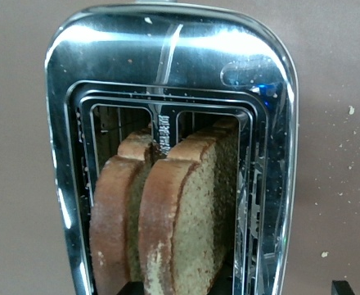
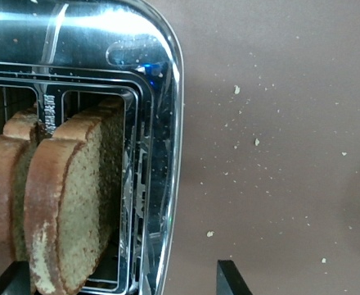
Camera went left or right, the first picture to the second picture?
right

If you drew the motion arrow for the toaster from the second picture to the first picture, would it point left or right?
right

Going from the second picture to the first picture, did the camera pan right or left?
left

